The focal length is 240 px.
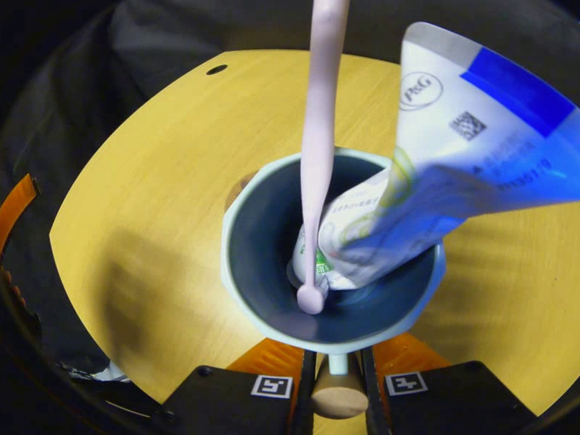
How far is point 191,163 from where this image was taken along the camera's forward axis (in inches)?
10.00

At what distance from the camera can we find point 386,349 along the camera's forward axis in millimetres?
80

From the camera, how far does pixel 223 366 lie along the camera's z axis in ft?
0.508

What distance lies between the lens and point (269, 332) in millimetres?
69

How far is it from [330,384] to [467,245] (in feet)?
0.533

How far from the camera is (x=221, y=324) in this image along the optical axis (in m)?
0.171

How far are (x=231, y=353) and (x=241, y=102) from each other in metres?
0.337

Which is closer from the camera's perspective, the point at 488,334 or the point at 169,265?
the point at 488,334

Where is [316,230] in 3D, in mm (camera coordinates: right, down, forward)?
(10, 6, 91)

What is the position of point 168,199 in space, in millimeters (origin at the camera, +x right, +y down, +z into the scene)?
(-142, -23, 241)

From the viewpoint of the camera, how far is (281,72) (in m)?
0.313

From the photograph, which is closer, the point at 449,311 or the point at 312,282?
the point at 312,282

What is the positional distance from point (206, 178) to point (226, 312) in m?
0.153

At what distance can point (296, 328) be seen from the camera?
0.255 ft

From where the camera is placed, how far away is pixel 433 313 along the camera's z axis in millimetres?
134

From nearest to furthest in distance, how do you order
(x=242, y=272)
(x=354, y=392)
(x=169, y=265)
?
(x=354, y=392)
(x=242, y=272)
(x=169, y=265)

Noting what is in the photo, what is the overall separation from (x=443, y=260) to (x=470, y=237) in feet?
0.429
